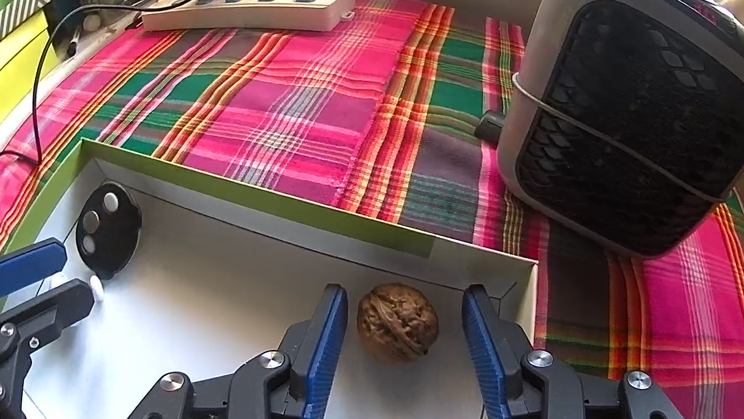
* **required jaw opening for the walnut (centimeters):** 2.7
* **the plaid cloth at pixel (362, 116) distance to camera (centimeters):** 20.1
* **camera range to the walnut (centimeters):** 10.7
